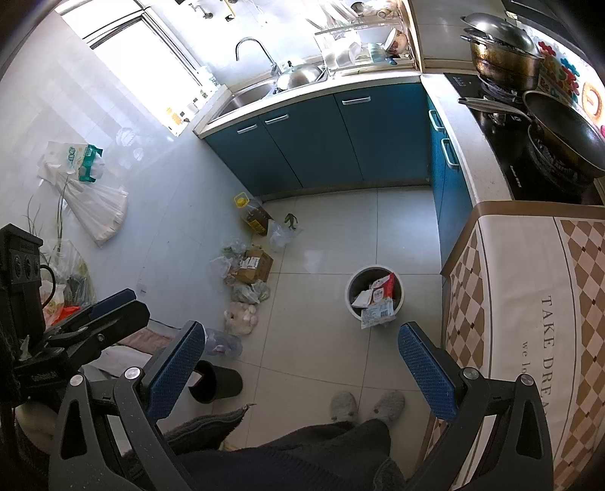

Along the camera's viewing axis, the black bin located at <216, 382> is 43.3 inches out.
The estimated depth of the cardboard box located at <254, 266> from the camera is 54.9 inches.
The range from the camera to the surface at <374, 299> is 36.1 inches.
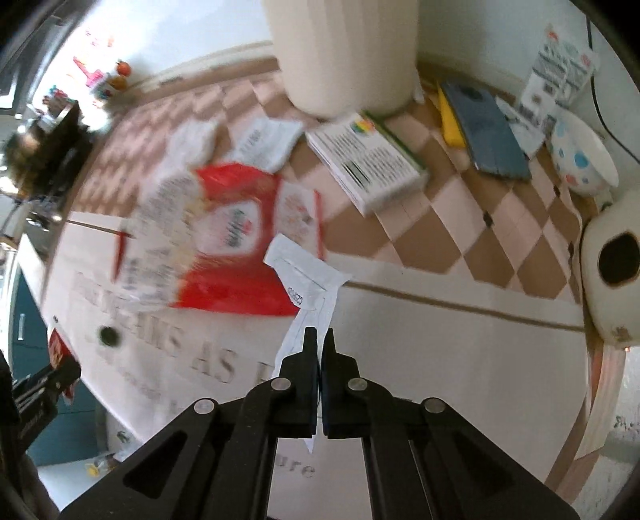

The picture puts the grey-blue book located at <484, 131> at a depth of 7.2 inches.
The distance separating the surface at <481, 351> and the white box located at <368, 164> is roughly 6.7 inches.
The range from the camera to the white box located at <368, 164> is 7.4 inches.
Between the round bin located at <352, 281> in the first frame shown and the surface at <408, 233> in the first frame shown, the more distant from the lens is the surface at <408, 233> in the first frame shown.
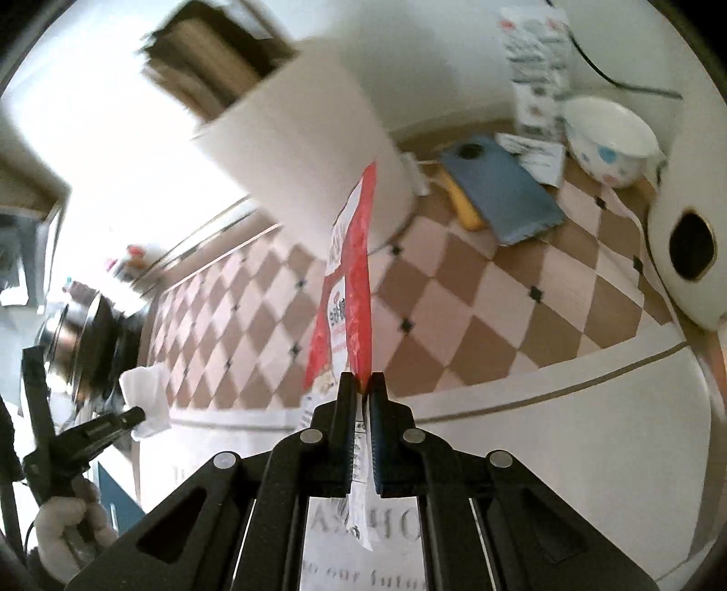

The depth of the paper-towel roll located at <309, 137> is 8.2 inches.
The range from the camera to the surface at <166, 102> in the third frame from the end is 37.8 inches.
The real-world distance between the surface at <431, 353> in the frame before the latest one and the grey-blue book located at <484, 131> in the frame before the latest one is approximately 8.8 inches.
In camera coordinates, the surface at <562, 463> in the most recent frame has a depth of 5.7 inches.
